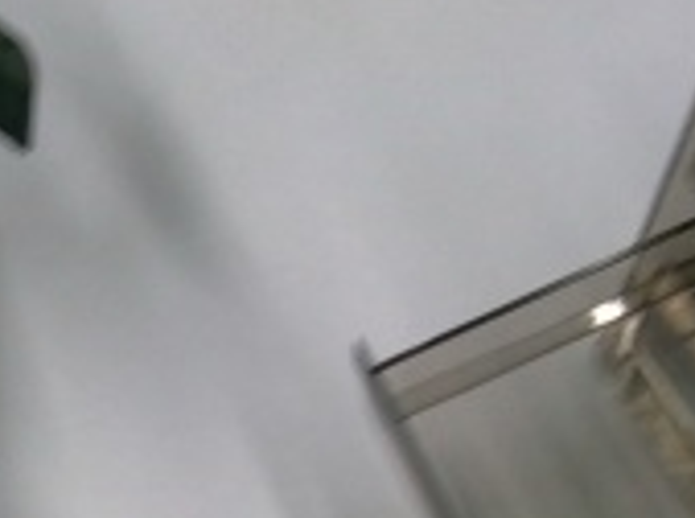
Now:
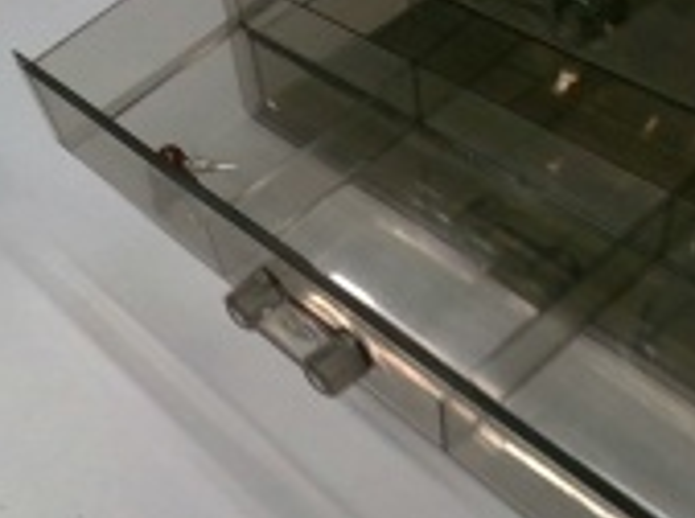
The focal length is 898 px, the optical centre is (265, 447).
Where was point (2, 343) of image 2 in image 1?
out of view
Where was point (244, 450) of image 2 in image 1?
out of view
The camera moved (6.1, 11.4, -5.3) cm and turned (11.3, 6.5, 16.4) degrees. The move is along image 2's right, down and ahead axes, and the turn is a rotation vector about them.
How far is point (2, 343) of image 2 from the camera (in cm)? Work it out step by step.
Same point in image 1: out of view, so can't triangulate
Depth by eye ≈ 26.3 cm
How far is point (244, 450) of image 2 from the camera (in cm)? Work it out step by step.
Same point in image 1: out of view, so can't triangulate
Depth by eye ≈ 22.7 cm
